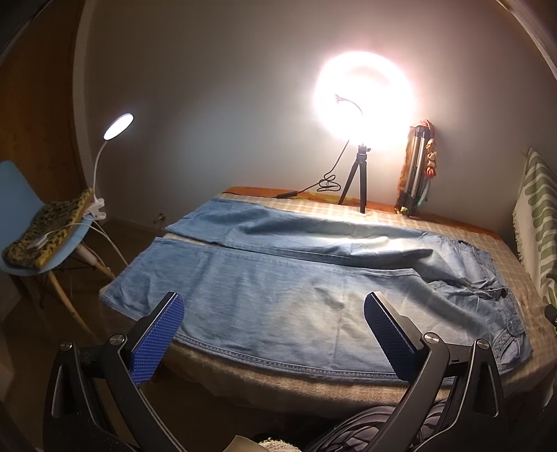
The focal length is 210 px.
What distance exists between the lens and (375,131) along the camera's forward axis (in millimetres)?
558

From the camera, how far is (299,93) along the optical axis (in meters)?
0.580

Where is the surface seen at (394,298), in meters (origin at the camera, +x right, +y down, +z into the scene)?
(0.218, 0.121, 0.340)

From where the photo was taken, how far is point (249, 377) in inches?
9.63

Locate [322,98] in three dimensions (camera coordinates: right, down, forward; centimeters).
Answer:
(14.5, -41.3, 56.9)

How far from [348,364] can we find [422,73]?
764 mm

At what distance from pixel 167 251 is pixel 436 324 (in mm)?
581

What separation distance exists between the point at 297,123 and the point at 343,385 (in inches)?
27.36

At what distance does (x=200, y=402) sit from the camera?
454mm

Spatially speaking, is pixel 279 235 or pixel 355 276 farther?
pixel 279 235

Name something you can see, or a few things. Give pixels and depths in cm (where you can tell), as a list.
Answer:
- tripod [363, 180]: 60.8 cm
- blue chair [31, 216]
- clip lamp [118, 126]: 43.0 cm

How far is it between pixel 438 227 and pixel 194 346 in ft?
2.333

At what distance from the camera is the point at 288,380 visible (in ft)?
0.777

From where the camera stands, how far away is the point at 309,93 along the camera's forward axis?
0.572 meters

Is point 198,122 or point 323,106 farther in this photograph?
point 198,122

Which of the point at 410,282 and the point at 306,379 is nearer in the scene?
the point at 306,379

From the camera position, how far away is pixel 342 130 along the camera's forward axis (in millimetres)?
600

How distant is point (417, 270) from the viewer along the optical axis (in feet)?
1.245
